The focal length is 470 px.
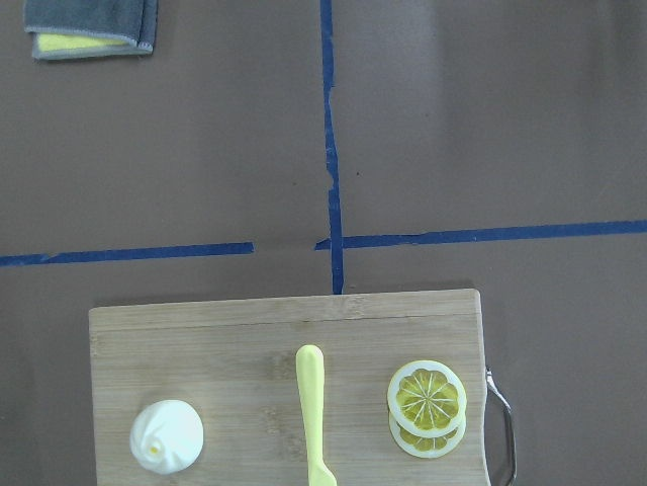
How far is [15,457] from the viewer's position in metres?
0.43

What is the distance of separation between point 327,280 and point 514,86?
219 mm

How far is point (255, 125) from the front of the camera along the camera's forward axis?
1.332 ft

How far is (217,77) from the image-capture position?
1.349 ft

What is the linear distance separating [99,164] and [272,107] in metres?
0.17

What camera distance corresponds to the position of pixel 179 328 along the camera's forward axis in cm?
39.6

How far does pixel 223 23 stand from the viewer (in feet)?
1.35

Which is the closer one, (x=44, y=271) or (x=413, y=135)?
(x=413, y=135)

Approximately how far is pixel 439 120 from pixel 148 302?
0.30 metres

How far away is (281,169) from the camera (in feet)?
1.32

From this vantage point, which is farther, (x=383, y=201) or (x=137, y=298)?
(x=137, y=298)

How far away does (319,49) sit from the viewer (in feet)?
1.31

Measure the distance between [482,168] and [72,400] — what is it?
414mm

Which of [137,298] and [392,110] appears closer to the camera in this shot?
[392,110]

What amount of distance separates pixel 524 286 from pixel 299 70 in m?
0.26

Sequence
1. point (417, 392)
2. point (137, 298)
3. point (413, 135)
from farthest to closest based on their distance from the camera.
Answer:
point (137, 298)
point (413, 135)
point (417, 392)

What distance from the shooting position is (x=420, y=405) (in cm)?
35.9

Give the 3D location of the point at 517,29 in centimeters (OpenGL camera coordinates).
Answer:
(15.6, 17.1, -37.8)

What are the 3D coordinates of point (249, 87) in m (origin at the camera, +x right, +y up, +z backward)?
(-0.066, 0.134, -0.407)

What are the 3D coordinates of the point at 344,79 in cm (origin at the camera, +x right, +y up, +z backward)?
(1.6, 13.7, -39.6)

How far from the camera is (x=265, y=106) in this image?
0.41m

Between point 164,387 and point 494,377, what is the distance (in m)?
0.27

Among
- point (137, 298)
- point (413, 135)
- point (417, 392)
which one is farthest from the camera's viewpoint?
point (137, 298)
